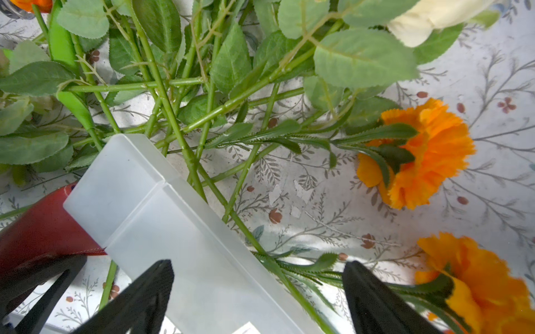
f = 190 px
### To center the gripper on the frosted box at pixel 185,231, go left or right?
left

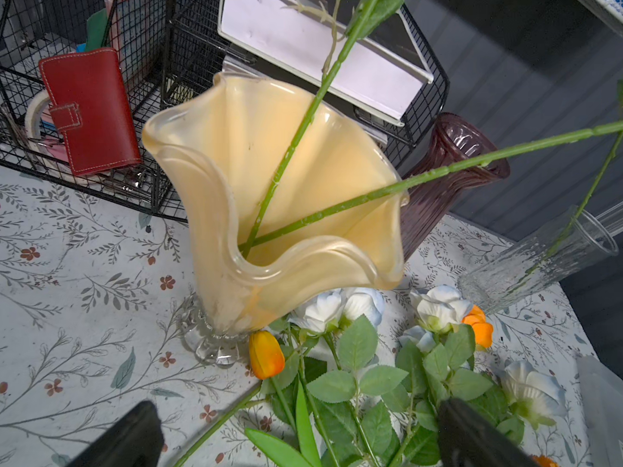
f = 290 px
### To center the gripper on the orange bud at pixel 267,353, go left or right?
left

